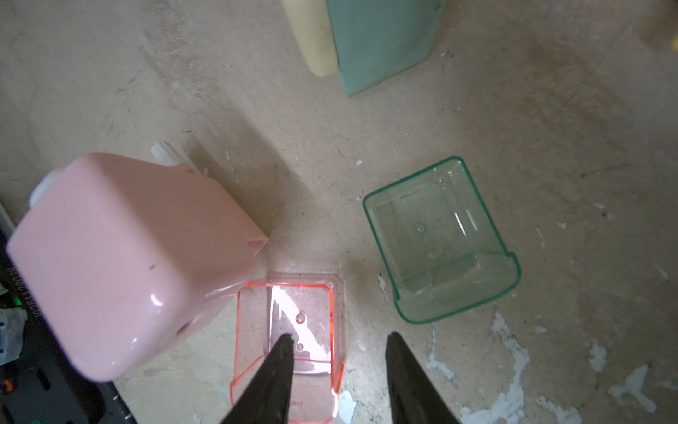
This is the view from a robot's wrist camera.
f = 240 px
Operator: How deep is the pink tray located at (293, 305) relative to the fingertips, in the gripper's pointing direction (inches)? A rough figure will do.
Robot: 2 in
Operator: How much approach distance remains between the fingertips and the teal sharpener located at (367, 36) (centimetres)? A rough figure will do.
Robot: 6 cm
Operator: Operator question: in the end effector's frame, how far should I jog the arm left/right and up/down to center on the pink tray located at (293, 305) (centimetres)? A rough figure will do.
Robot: Left: 3 cm / down: 3 cm
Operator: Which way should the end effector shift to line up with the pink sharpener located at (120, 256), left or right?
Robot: Left
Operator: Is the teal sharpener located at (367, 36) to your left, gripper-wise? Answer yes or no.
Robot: No
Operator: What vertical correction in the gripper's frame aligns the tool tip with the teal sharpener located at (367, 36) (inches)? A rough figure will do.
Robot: Up: 4 in
